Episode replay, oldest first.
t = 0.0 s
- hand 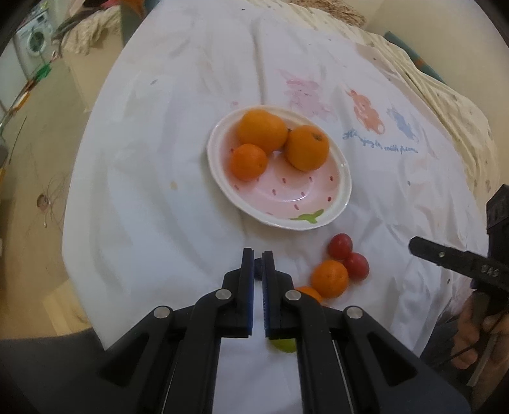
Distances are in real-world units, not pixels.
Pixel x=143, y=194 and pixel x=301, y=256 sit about 7 inches from each other.
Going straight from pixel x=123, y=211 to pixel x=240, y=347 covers 7 inches.
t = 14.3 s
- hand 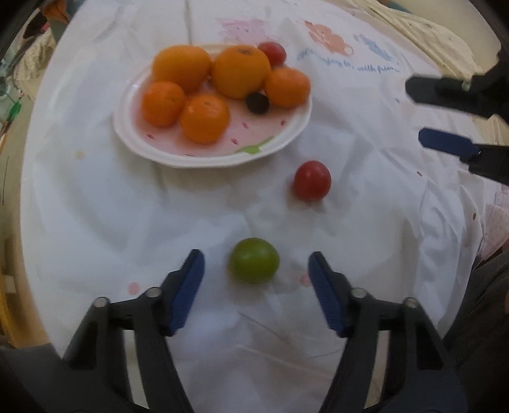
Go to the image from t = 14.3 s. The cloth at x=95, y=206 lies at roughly 5 inches from the camera.
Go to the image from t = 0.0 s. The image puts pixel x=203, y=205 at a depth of 8 inches.
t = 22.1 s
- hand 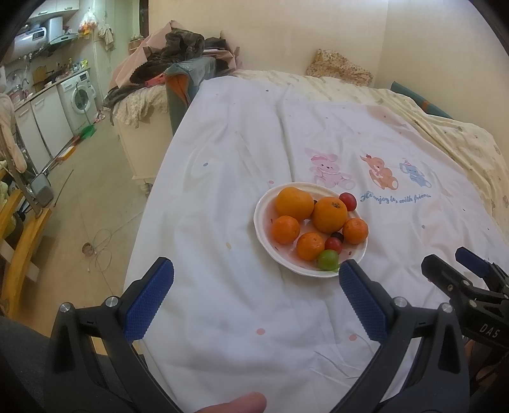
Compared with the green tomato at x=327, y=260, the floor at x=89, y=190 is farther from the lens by 30 inches.
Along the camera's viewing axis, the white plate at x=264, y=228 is 12 inches out.
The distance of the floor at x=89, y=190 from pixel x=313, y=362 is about 61 inches.
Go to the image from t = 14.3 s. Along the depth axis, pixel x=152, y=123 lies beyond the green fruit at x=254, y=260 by 1 inch.
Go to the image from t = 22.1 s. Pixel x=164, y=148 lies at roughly 30 inches from the camera.
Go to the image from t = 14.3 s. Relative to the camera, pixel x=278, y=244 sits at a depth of 6 inches.
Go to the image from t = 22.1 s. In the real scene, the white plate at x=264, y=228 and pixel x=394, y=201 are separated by 13 inches, point to point.
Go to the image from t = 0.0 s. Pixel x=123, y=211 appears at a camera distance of 7 inches.
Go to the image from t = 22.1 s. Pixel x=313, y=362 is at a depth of 7 inches.
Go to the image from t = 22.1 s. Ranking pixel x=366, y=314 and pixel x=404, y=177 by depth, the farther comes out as pixel x=404, y=177.
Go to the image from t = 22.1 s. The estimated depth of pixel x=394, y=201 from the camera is 15 inches.
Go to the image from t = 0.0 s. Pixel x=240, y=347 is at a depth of 6 inches.
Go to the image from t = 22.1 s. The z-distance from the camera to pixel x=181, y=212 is 12 inches.
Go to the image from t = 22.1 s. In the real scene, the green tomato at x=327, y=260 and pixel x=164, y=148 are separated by 31 inches, point to point.
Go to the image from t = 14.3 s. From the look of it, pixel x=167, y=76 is 6 inches from the camera.
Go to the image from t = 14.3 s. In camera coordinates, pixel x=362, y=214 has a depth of 6 inches.
